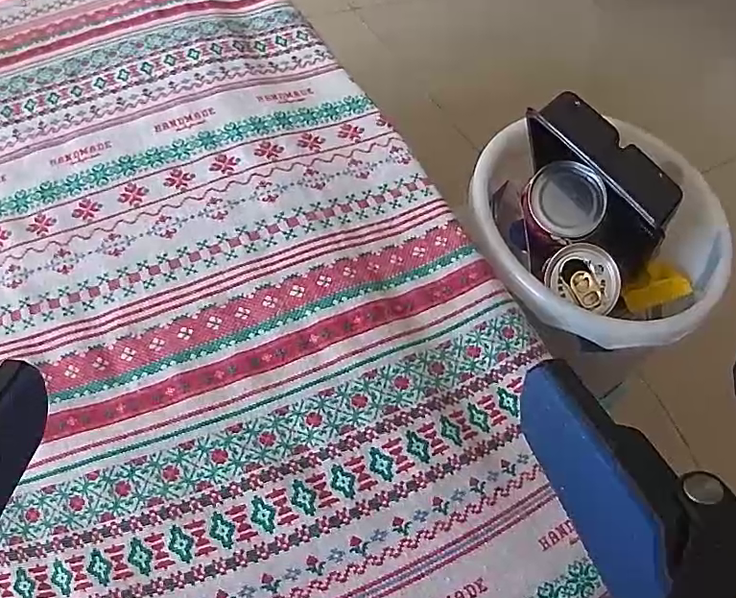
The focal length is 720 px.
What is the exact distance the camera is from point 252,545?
228 millimetres

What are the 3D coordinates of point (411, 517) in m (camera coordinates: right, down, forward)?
(0.020, 0.094, 0.243)

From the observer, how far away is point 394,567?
231 millimetres

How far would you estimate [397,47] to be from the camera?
968 mm

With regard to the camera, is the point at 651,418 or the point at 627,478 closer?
the point at 627,478

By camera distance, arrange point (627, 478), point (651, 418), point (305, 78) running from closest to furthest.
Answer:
point (627, 478), point (305, 78), point (651, 418)

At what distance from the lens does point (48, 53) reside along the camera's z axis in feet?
1.252

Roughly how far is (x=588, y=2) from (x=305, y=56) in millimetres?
1057

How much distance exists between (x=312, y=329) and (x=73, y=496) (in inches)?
5.39

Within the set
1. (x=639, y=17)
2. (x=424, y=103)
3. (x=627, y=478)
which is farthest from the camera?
(x=639, y=17)

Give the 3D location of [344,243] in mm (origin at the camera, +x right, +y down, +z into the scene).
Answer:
(-12, -30, 320)

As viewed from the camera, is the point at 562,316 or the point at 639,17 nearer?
the point at 562,316

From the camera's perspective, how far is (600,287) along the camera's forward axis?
1.134ft

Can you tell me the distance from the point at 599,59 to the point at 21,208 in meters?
1.071

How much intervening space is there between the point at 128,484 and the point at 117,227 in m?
0.144

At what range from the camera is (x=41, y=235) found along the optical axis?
29.4cm

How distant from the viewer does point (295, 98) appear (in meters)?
0.382

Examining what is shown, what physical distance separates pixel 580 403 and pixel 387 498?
0.566ft

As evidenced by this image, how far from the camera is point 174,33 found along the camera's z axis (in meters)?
0.403

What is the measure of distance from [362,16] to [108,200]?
85.4 cm

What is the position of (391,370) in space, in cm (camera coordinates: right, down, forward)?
(1.1, 3.4, 28.0)

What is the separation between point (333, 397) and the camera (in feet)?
0.881

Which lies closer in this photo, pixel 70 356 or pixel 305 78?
pixel 70 356
